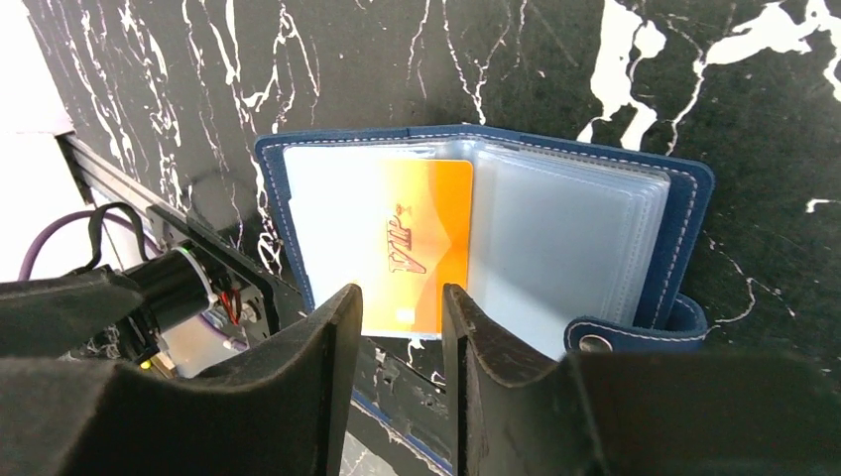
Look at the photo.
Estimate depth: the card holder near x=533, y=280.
158 mm

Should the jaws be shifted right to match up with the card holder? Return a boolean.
true

